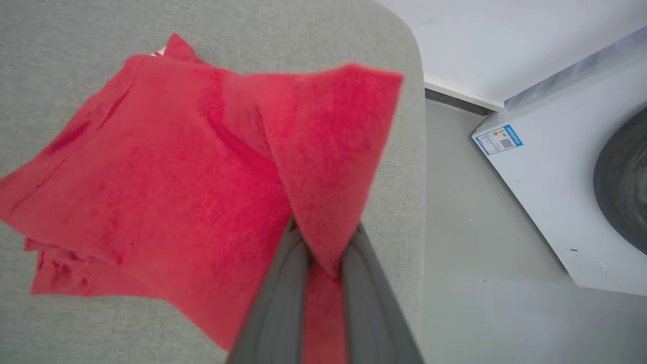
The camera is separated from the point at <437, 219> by 27.3 inches.
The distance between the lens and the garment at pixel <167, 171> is 6.6 inches.
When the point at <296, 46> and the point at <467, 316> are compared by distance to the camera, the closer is the point at <296, 46>.
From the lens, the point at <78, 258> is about 6.1 inches away.
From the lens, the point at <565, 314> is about 31.0 inches away.
